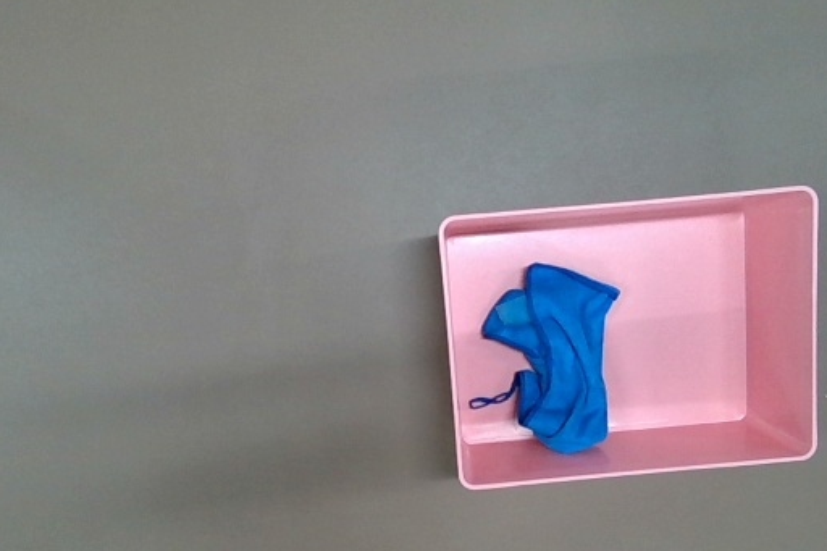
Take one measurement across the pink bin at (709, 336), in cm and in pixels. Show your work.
Physical size ≈ 33.3 cm
Edges: (450, 353), (814, 323)
Apparent size = √((814 − 450)² + (353 − 323)²) = 365 px
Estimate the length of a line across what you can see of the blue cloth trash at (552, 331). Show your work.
Physical size ≈ 16.5 cm
Edges: (536, 435), (563, 269)
Apparent size = √((563 − 536)² + (435 − 269)²) = 168 px
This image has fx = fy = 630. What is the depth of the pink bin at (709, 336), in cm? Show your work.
Distance from the camera = focal length × physical size / apparent size = 630 × 33.3 / 365 = 57.5 cm
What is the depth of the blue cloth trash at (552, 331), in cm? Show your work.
Distance from the camera = focal length × physical size / apparent size = 630 × 16.5 / 168 = 61.9 cm
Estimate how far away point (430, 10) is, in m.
0.59
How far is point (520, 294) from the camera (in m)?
0.62
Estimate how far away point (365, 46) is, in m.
0.60
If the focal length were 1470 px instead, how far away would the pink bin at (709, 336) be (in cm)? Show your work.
Distance from the camera = focal length × physical size / apparent size = 1470 × 33.3 / 365 = 134.1 cm
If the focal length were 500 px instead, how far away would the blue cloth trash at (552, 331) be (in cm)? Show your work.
Distance from the camera = focal length × physical size / apparent size = 500 × 16.5 / 168 = 49.1 cm
